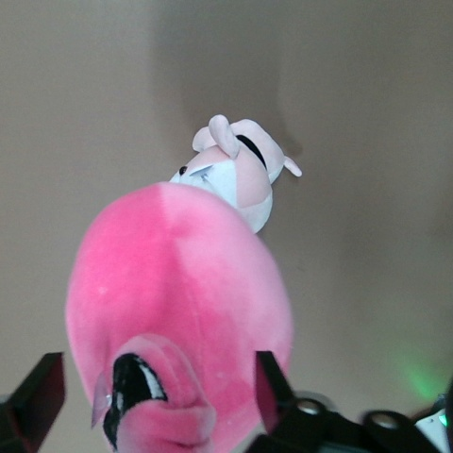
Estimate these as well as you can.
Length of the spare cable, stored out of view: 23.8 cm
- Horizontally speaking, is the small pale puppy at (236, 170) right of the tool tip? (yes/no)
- Yes
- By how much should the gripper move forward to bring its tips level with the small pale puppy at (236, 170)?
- Approximately 20.4 centimeters
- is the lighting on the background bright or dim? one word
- Dim
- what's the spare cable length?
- 23.8 cm
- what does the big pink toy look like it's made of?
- It looks like soft plush fabric.
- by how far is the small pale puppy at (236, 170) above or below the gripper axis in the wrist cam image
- Up 9.3 centimeters
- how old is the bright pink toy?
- Can't tell its age from a photo.
